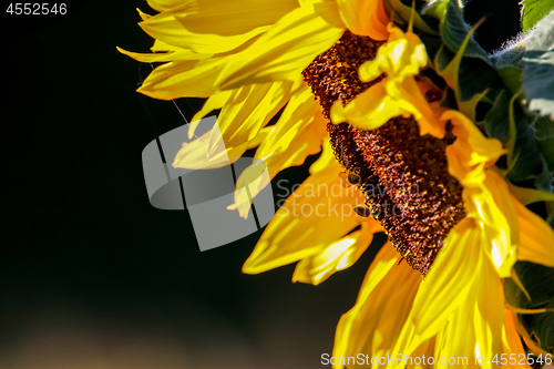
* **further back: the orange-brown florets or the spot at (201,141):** the spot at (201,141)
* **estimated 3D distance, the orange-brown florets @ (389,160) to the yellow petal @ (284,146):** 2.4 inches
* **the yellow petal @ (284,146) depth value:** 10.7 inches
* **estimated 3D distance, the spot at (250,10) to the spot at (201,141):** 3.2 inches
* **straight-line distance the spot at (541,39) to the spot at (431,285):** 3.5 inches
